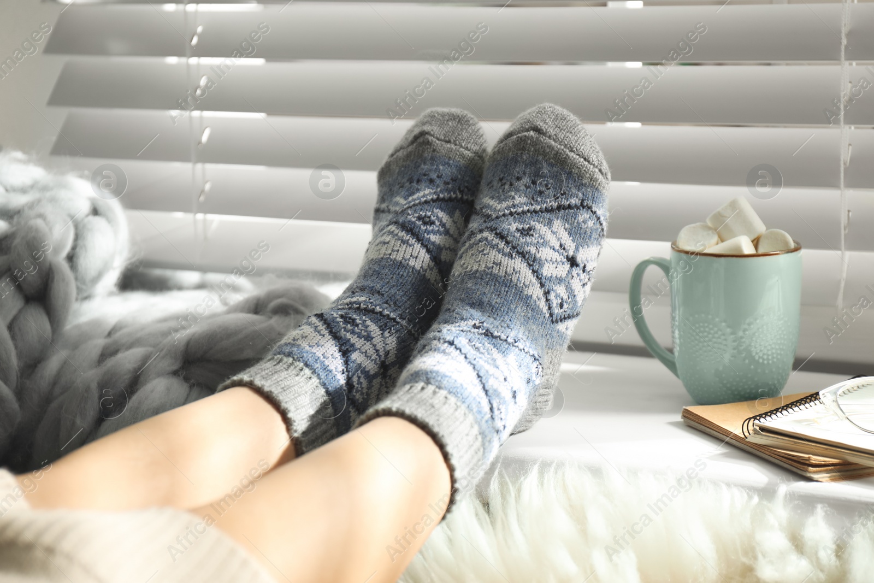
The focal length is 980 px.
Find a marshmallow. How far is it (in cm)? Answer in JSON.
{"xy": [736, 220], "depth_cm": 64.1}
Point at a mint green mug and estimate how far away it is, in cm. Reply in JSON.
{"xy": [726, 322], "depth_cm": 62.5}
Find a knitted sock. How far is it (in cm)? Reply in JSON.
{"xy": [509, 296], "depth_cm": 65.5}
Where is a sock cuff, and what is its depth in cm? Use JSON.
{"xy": [441, 430], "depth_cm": 50.7}
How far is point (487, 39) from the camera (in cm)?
77.9
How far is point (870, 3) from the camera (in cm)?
69.5
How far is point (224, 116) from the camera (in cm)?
85.9
